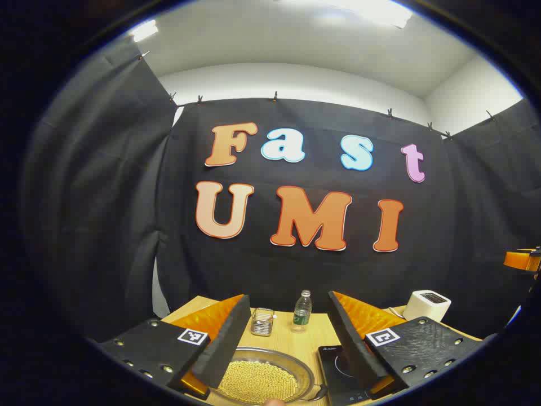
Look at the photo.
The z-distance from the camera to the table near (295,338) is 0.492 metres.
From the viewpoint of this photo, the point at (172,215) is 0.927 metres away.
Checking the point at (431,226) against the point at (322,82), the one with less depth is the point at (431,226).
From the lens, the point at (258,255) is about 0.876 metres away.
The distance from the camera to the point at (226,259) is 0.893 metres.
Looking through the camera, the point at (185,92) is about 1.110 metres away.
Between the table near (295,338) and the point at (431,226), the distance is 1.014 metres.
